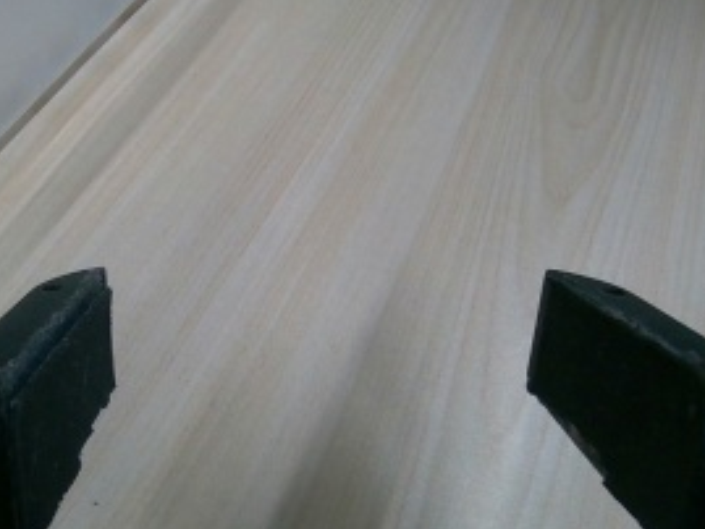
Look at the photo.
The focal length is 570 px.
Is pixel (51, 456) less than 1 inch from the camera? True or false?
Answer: False.
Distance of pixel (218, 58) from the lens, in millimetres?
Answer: 193 millimetres.
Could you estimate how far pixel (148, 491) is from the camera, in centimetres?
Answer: 12.1 centimetres.
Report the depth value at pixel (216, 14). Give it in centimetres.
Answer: 20.5 centimetres.
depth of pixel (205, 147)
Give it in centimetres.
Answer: 17.2 centimetres.
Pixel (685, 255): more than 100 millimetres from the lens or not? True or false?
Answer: True.
